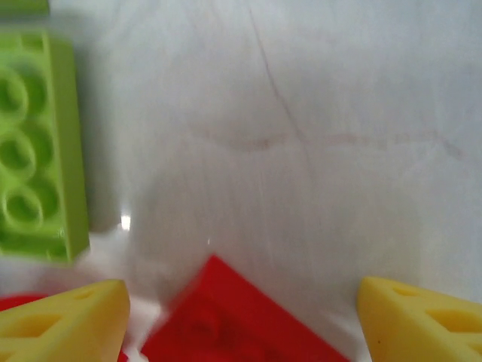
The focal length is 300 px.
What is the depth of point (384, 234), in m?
0.09
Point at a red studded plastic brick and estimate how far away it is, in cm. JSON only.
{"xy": [223, 320], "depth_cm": 8.0}
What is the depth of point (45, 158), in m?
0.09
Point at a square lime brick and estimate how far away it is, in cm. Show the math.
Position in the image: (44, 225)
Endpoints: (44, 31), (44, 260)
Apparent size = 260 - 31 = 229 px
Physical size ~ 6.5 cm
Distance = focal length * physical size / apparent size = 300 * 6.5 / 229 = 8.5 cm
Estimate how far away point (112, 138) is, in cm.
9.1
